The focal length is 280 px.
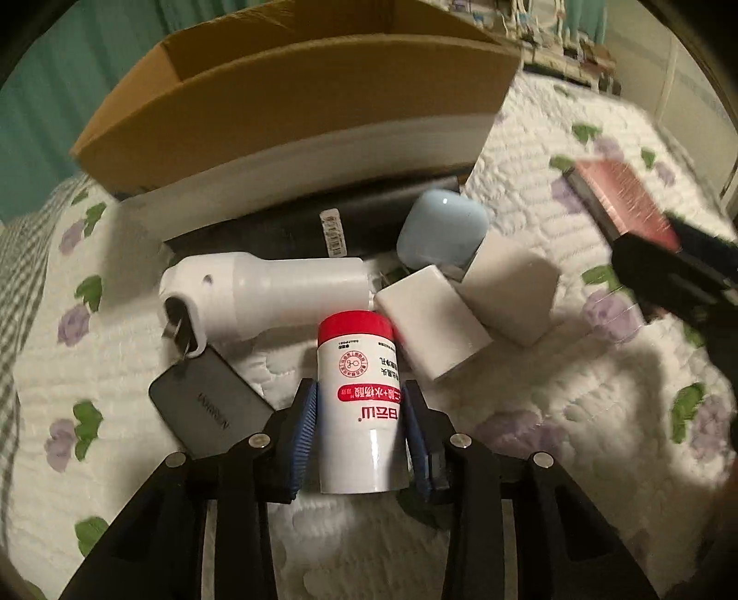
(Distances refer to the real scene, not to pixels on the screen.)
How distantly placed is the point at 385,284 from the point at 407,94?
103 millimetres

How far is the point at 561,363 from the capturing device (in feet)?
0.397

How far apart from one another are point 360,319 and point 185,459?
0.085 metres

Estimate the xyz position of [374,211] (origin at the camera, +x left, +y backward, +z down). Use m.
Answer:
(-0.009, -0.152, -0.059)

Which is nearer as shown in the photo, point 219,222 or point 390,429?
point 390,429

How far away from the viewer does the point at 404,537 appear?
0.092 metres

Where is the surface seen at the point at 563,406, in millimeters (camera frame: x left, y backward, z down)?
(-99, -105, 43)

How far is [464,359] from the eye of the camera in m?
0.120

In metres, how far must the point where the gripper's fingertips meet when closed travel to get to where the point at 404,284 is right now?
0.057

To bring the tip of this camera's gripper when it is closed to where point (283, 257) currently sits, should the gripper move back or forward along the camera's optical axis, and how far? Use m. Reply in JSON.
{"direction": "forward", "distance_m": 0.021}

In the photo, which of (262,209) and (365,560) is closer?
(365,560)

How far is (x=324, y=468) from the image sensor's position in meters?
0.097

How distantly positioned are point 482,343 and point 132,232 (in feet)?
0.885

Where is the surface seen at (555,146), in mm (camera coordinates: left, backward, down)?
(-184, -182, -159)

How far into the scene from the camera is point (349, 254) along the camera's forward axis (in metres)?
0.162

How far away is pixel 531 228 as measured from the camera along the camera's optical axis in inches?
6.50

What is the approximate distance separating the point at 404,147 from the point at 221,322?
0.416 feet

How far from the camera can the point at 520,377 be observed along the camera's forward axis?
0.124 metres

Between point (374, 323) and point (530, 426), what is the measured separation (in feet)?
0.284

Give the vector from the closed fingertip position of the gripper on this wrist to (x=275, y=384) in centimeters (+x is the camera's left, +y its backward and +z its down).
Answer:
(4.4, -1.2, 0.1)

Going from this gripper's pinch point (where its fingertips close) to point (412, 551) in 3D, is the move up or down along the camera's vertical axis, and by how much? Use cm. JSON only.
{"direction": "down", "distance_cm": 6.3}

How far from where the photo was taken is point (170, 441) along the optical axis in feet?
0.398

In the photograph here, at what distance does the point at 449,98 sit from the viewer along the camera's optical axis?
10.2 cm

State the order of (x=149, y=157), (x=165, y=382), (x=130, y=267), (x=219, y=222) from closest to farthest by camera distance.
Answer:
(x=149, y=157) → (x=165, y=382) → (x=219, y=222) → (x=130, y=267)

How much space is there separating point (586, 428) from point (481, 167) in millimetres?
193

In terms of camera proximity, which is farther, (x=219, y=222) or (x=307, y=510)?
(x=219, y=222)

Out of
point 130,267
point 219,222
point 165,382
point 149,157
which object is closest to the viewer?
point 149,157
